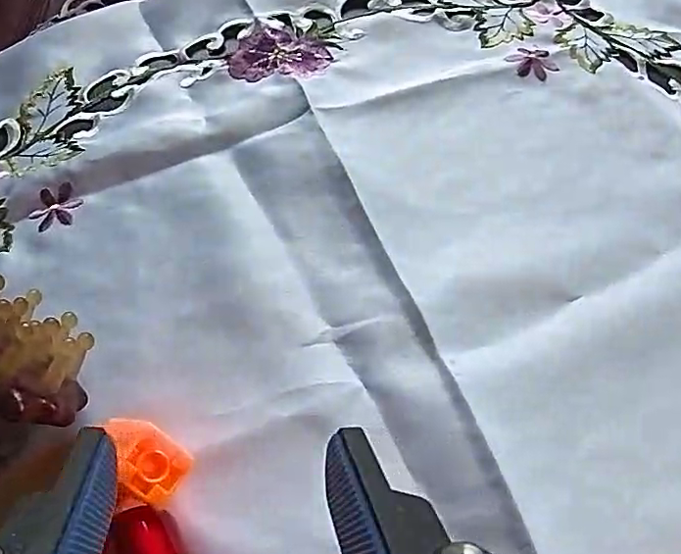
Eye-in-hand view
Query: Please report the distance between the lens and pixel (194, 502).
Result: Looks like 18.7 centimeters.
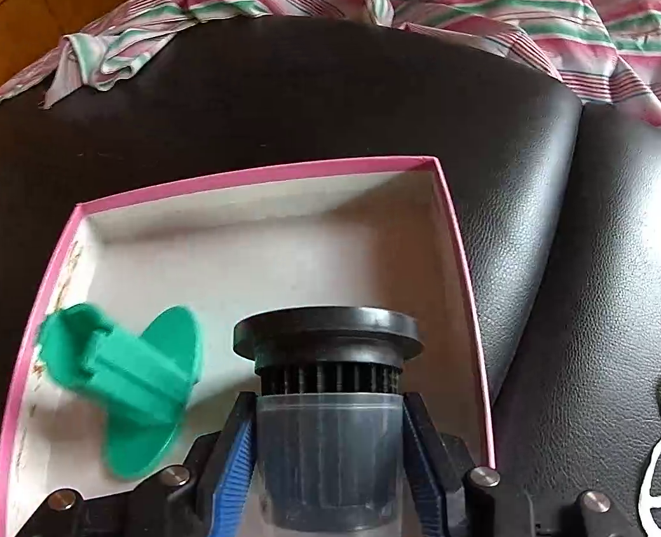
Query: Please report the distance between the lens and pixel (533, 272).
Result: Looks like 16.7 centimeters.
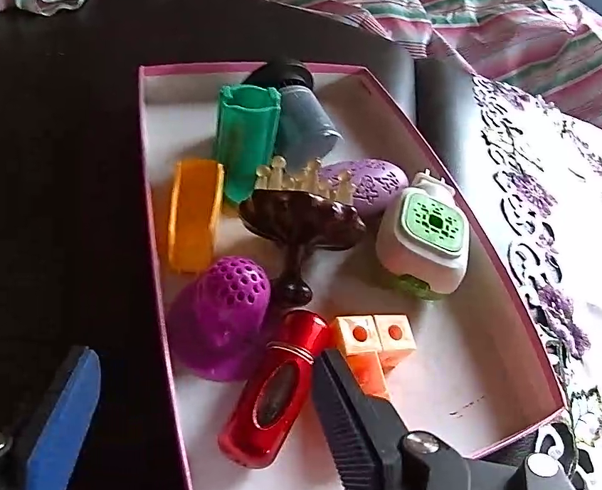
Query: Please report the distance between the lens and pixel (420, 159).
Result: Looks like 30.0 centimeters.
